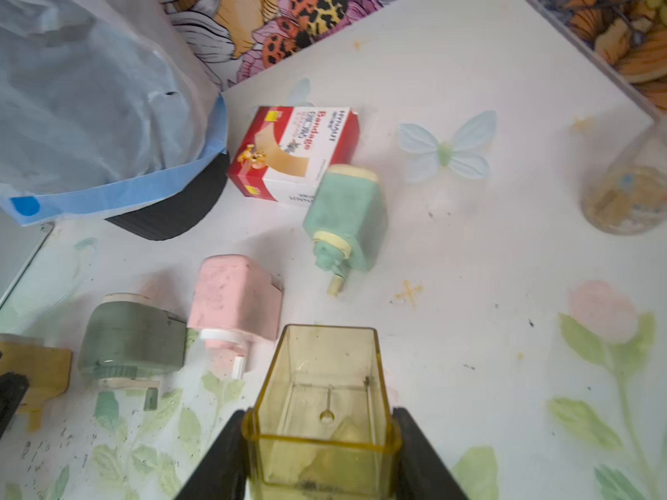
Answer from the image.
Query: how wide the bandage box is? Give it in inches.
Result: 5.3 inches
